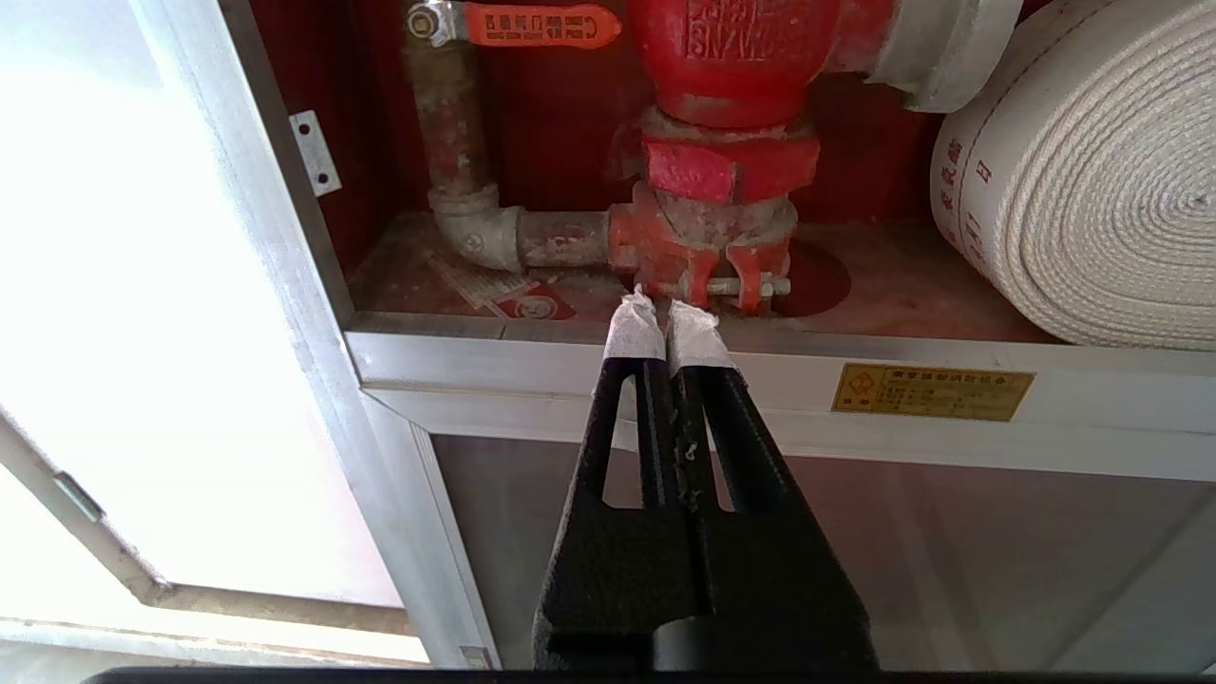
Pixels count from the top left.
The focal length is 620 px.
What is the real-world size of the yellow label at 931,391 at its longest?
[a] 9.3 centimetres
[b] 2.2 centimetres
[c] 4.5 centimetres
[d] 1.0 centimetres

[a] 9.3 centimetres

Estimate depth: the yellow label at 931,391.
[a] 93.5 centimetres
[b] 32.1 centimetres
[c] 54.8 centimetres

[b] 32.1 centimetres

